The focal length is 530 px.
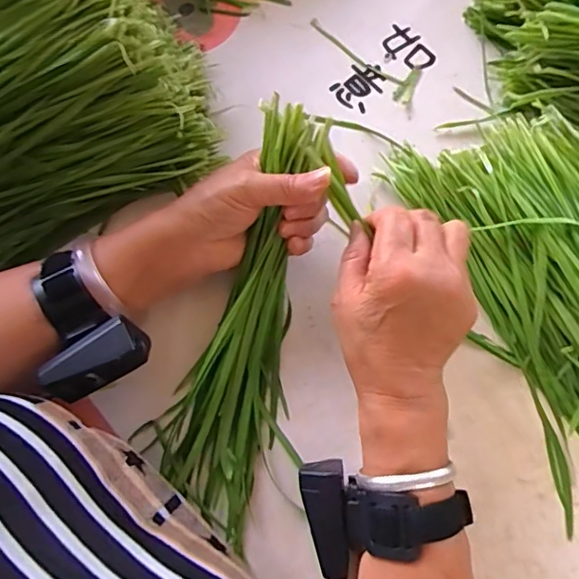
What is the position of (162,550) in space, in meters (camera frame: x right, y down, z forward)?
(-0.069, 0.142, 0.287)

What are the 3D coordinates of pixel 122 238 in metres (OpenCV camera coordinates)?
(-0.114, -0.035, 0.361)

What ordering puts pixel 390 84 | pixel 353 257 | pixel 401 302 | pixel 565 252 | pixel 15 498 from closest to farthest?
pixel 15 498 → pixel 401 302 → pixel 353 257 → pixel 565 252 → pixel 390 84

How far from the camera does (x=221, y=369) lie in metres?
0.388

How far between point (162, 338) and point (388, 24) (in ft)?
1.132

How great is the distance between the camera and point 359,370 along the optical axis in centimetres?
32.6

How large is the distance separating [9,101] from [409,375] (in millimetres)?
310

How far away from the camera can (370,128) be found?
454 millimetres

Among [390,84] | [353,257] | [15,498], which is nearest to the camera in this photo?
[15,498]

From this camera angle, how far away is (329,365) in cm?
40.2

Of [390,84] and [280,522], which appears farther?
[390,84]

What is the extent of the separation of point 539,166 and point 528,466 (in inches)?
8.86

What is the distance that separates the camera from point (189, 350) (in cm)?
40.0

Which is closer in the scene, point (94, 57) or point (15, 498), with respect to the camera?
point (15, 498)

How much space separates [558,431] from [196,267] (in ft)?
0.949

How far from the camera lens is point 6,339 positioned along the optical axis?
13.74 inches

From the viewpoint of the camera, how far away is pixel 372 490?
0.319 m

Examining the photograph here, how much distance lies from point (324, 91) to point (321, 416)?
278 millimetres

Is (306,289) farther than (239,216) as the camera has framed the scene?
Yes

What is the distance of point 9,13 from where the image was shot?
1.086 ft

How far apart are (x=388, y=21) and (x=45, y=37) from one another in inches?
11.74

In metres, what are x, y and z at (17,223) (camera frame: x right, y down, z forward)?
(-0.206, -0.050, 0.400)

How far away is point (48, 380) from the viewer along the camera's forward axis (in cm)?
34.5
